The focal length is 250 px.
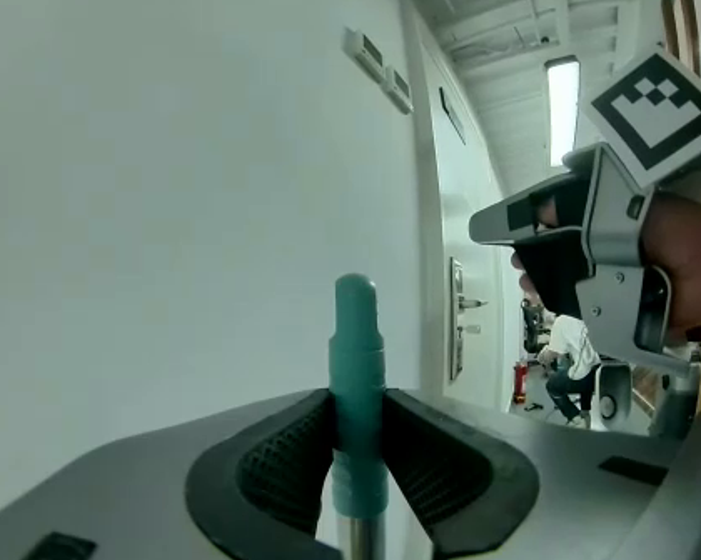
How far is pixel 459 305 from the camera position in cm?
68.1

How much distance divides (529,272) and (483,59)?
1.823 meters

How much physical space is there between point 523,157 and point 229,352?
10.857ft

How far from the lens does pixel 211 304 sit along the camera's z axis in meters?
0.182

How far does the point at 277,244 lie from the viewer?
234 mm

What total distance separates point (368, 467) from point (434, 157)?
2.024ft

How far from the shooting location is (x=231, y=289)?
196mm

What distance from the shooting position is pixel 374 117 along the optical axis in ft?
1.295

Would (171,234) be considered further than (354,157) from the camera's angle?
No

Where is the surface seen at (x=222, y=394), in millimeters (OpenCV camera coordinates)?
(-103, 93, 182)

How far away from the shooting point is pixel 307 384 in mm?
255

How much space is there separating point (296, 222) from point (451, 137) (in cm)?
88.2

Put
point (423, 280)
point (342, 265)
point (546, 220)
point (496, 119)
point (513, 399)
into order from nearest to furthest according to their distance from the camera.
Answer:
point (546, 220), point (342, 265), point (423, 280), point (496, 119), point (513, 399)

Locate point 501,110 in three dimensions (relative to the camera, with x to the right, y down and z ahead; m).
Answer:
(1.314, -1.474, 1.724)

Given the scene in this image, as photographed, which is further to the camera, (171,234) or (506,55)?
(506,55)

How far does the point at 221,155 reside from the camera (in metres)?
0.188

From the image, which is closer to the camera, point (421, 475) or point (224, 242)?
point (421, 475)

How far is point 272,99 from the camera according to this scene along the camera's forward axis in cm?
22.8

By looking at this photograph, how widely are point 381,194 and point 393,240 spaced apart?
8.0 centimetres

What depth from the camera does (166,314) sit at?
0.508 ft

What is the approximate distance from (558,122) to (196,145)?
2239mm

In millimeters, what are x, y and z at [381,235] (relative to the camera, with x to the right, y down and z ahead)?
(48, -69, 384)

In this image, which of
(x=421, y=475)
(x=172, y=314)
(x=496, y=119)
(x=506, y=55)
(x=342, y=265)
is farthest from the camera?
(x=496, y=119)
